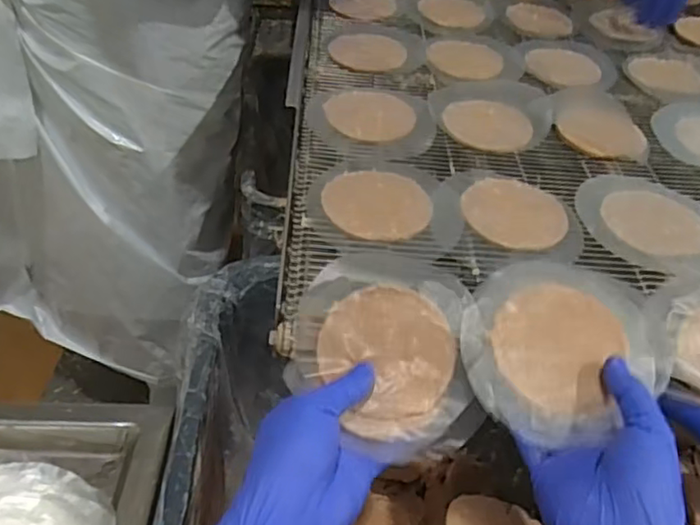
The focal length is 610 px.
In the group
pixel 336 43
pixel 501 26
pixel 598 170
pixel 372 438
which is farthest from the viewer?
pixel 501 26

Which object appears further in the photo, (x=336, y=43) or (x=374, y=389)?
(x=336, y=43)

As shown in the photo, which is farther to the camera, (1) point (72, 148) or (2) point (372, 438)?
(1) point (72, 148)

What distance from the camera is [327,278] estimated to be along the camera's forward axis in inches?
15.15

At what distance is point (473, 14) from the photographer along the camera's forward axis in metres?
0.772

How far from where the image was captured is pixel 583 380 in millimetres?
371

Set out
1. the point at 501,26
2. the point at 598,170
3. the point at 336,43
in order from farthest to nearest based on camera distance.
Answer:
1. the point at 501,26
2. the point at 336,43
3. the point at 598,170

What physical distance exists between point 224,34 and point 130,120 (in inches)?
6.27

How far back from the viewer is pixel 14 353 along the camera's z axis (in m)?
1.720

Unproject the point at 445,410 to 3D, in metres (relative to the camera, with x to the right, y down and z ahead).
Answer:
(0.060, 0.093, 0.377)

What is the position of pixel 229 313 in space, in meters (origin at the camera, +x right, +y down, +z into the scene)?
(-0.127, 0.054, 0.643)

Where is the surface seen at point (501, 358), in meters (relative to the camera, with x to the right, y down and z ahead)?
(0.094, 0.060, 0.374)

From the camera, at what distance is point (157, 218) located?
0.824 m

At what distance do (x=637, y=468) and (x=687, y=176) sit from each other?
0.364 m

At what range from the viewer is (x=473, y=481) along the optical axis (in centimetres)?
65.4

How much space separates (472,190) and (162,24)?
0.424 m

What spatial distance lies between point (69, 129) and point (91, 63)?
10.4cm

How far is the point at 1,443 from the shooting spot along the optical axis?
52.8 cm

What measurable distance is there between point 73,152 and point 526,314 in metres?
0.630

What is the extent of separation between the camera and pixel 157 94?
2.365 feet

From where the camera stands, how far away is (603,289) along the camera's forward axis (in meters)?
0.411

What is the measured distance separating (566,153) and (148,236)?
55.4 cm

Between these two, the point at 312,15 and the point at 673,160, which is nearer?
the point at 673,160
